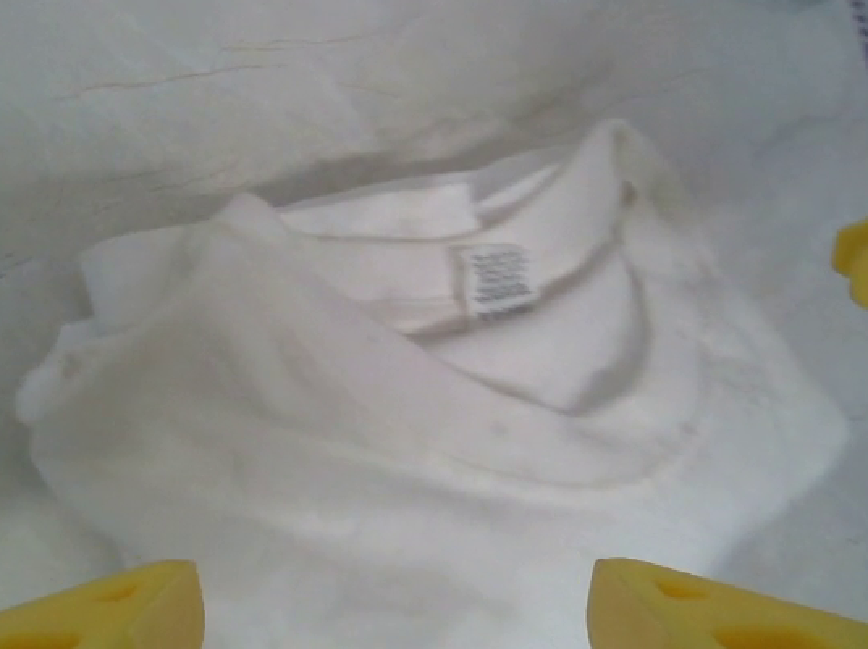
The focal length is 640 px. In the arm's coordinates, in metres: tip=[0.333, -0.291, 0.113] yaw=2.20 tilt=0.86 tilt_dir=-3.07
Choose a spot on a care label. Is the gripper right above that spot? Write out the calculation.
Care label: at (501, 280)
Where the gripper would land: (249, 565)
Gap right in the image ~ 0.074 m
Gap up in the image ~ 0.081 m
Image right, in the arm's axes = (cos(yaw), sin(yaw)) = (cos(2.20), sin(2.20)) = (-0.589, 0.808)
Image up, in the arm's axes = (-sin(yaw), cos(yaw)) = (-0.808, -0.589)
Move = gap right * image right + gap up * image up = 0.074 * (-0.589, 0.808) + 0.081 * (-0.808, -0.589) = (-0.109, 0.012) m
Target = tip + move = (0.333, -0.291) + (-0.109, 0.012) = (0.224, -0.279) m
Distance to move = sqrt((-0.109)**2 + 0.012**2) = 0.110 m
Lined up (within 0.02 m)? 0.110 >= 0.02, so no
